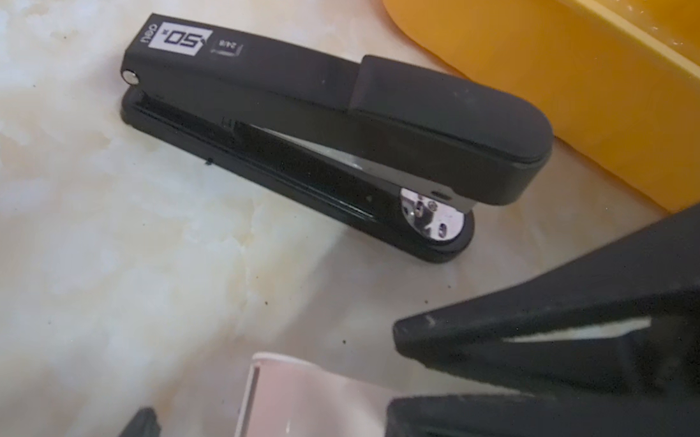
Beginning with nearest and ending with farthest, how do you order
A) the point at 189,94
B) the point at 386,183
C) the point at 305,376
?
the point at 305,376 → the point at 189,94 → the point at 386,183

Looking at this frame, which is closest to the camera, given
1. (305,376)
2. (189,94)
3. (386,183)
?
(305,376)

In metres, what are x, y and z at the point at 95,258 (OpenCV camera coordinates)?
(-0.089, 0.013, 0.137)

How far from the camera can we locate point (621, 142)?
0.221 meters

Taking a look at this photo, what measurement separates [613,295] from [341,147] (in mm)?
84

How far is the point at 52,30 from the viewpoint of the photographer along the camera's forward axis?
0.161m

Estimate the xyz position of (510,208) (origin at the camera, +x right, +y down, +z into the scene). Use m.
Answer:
(0.071, -0.005, 0.215)

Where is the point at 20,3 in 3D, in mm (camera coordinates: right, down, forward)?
(-145, -88, 160)

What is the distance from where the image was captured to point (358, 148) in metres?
0.148

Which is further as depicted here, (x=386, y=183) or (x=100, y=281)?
(x=386, y=183)

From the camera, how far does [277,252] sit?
16.4 centimetres

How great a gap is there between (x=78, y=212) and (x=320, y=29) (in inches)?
5.66

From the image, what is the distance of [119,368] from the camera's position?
0.129m

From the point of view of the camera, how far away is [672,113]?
0.200 m

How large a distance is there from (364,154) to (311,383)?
0.232 feet

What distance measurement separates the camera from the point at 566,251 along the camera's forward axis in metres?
0.217

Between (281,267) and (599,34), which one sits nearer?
(281,267)

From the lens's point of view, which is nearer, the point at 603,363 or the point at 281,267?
the point at 603,363

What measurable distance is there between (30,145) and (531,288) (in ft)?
0.553

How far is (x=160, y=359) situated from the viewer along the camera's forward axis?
0.135 m

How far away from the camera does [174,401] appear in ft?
0.434

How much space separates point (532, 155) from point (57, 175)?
161 millimetres

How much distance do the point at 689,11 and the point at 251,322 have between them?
1.060 feet
